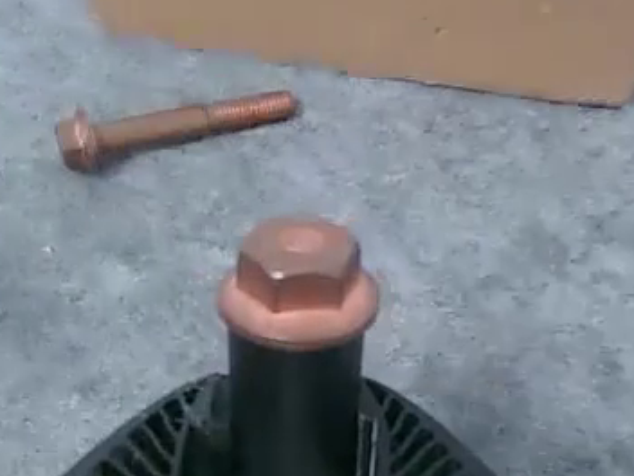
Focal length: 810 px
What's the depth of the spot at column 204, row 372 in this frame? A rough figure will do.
22 centimeters
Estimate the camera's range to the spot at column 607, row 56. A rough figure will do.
26 centimeters
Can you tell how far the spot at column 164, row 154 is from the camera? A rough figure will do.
26 centimeters
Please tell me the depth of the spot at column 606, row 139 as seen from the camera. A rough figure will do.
27 centimeters
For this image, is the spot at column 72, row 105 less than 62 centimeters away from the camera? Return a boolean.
true
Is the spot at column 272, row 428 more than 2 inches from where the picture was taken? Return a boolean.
true
